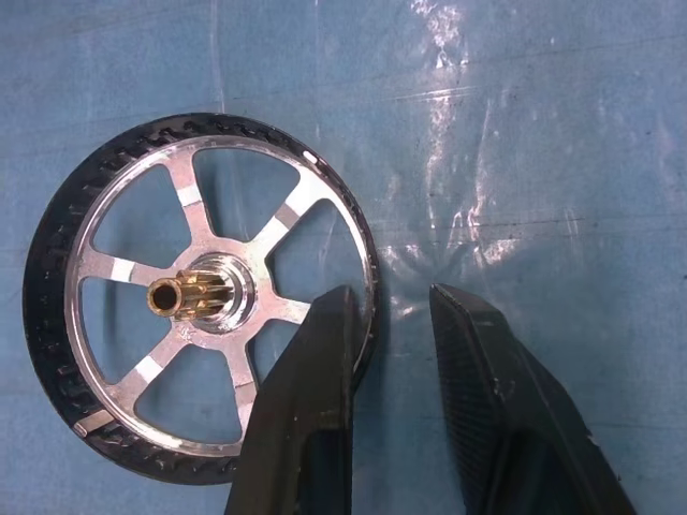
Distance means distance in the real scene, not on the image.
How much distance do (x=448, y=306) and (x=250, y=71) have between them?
0.293 feet

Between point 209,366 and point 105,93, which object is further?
point 105,93

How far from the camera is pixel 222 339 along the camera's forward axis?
11.0 centimetres

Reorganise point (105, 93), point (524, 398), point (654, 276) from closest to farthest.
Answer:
point (524, 398)
point (654, 276)
point (105, 93)

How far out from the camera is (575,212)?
0.333 ft

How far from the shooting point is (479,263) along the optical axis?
0.342 feet

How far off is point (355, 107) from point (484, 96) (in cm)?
3.4

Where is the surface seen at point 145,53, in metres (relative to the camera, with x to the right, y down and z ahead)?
(-0.065, -0.068, 0.133)

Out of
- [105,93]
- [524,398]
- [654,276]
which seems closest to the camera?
[524,398]

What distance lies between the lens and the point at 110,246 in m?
0.12

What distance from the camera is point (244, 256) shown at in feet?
0.36

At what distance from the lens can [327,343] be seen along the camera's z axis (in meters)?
0.07

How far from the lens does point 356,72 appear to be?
4.56 inches

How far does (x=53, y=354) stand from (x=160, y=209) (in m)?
0.05

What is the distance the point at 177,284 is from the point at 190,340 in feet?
0.08

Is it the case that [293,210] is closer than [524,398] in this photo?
No

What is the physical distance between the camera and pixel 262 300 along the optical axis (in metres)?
0.11

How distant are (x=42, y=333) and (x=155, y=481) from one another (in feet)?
0.17

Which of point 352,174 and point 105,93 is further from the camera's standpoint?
point 105,93

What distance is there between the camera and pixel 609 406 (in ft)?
0.31

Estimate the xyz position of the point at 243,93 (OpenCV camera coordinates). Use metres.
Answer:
(-0.030, -0.050, 0.122)

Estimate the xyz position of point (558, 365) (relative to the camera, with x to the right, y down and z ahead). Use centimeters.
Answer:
(5.0, 2.4, 9.9)

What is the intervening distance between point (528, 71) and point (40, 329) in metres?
0.14
